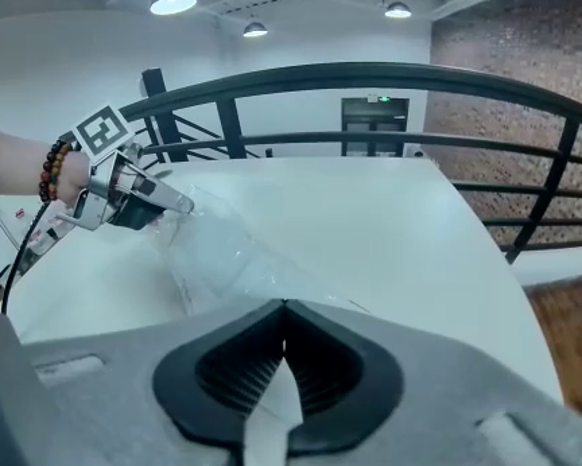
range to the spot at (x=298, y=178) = 40.7 centimeters
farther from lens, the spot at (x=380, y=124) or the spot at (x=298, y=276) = The spot at (x=380, y=124)
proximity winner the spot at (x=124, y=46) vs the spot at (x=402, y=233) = The spot at (x=402, y=233)
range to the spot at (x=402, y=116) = 492.5 centimeters
